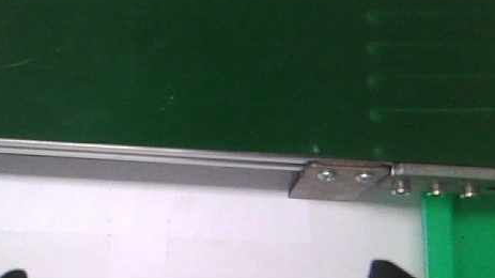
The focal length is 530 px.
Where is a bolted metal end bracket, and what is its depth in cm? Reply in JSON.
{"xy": [335, 180], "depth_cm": 24.0}
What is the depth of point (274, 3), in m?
0.24
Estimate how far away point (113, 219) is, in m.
0.29
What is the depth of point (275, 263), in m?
0.28
